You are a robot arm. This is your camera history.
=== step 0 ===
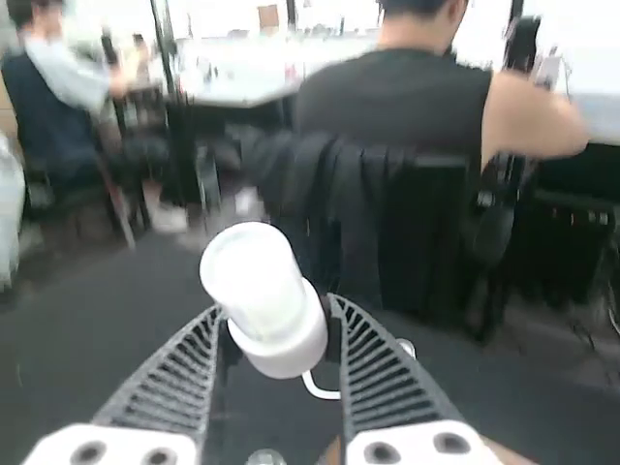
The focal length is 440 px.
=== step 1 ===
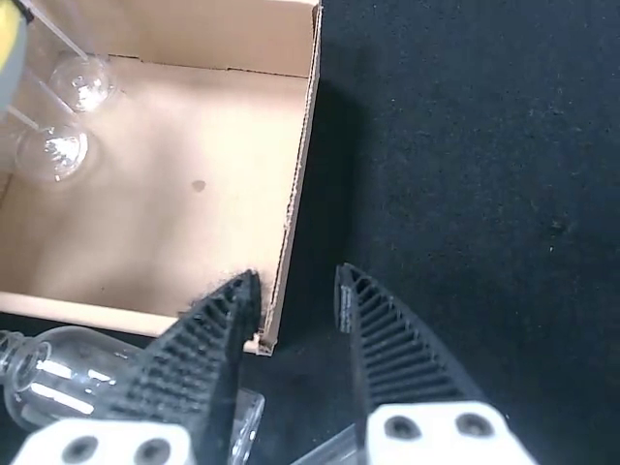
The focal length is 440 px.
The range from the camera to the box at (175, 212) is 22 cm.
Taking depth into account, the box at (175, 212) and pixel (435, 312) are 13 cm apart.
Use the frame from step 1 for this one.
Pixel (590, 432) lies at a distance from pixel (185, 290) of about 19 cm.
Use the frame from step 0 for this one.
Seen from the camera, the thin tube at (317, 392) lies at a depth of 47 cm.
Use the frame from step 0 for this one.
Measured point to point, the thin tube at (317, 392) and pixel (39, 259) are 184 cm apart.
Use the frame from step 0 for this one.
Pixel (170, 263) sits 70 cm from the camera.
